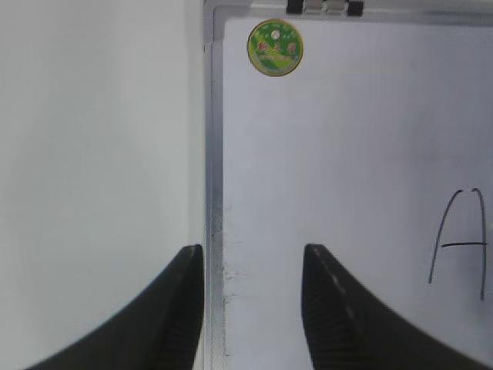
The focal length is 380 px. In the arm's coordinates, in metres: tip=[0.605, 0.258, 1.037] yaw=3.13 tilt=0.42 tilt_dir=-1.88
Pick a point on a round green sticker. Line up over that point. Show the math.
Round green sticker: at (274, 46)
Where the gripper would land: (217, 218)
Offset right in the picture ≈ 0.054 m
Offset up in the picture ≈ 0.166 m
Picture right, in the arm's axes = (cos(yaw), sin(yaw)) = (cos(3.13), sin(3.13)) = (-1.000, 0.012)
Picture up, in the arm's axes = (-sin(yaw), cos(yaw)) = (-0.012, -1.000)
Move = offset right × picture right + offset up × picture up = 0.054 × (-1.000, 0.012) + 0.166 × (-0.012, -1.000) = (-0.056, -0.165) m
New position = tip + move = (0.605, 0.258) + (-0.056, -0.165) = (0.549, 0.093) m
Distance to move = √((-0.056)² + (-0.165)²) = 0.174 m
Lined up before the move (within 0.02 m)? 0.174 ≥ 0.02, so no
